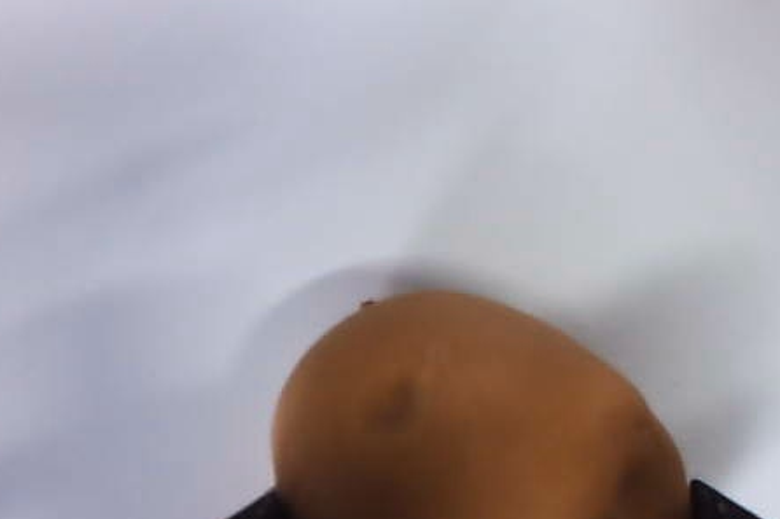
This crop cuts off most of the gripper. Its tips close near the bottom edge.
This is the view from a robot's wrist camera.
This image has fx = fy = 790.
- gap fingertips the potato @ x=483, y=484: 2.7 cm
